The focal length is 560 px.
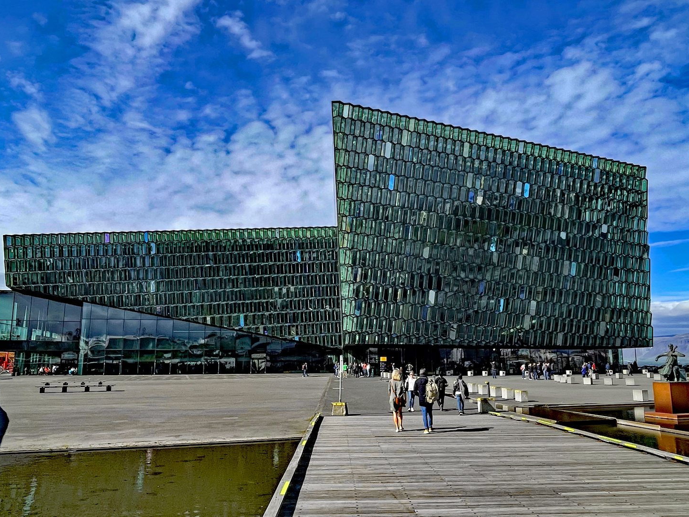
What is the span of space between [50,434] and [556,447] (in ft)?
48.7

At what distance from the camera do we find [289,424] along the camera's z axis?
769 inches

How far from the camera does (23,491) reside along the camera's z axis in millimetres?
10659

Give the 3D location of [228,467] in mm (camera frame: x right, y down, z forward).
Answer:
(-2680, 4822, 12779)

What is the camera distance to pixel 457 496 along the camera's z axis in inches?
351

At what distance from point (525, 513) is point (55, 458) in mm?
11477

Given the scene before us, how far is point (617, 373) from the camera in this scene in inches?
2361

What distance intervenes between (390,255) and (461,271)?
33.7 feet

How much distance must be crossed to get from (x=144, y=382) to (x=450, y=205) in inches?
1730

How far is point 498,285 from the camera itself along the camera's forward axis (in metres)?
76.7

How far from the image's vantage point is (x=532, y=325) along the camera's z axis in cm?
7810

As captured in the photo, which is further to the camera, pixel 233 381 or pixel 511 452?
pixel 233 381

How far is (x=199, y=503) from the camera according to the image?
991 cm

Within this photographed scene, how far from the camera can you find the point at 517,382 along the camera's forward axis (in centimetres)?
4852

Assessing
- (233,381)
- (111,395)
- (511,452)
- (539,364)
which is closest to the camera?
(511,452)

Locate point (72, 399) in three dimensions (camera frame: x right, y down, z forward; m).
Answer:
(-15.78, 8.16, 31.75)

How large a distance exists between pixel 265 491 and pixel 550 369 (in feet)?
243

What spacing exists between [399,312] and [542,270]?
22.5m

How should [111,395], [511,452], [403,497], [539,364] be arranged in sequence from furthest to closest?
[539,364] → [111,395] → [511,452] → [403,497]

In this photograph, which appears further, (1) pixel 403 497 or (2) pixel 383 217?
(2) pixel 383 217

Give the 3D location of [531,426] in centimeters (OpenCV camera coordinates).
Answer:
(577, 518, 1737)

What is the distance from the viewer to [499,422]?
61.3 ft

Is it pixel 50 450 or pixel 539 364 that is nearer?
pixel 50 450
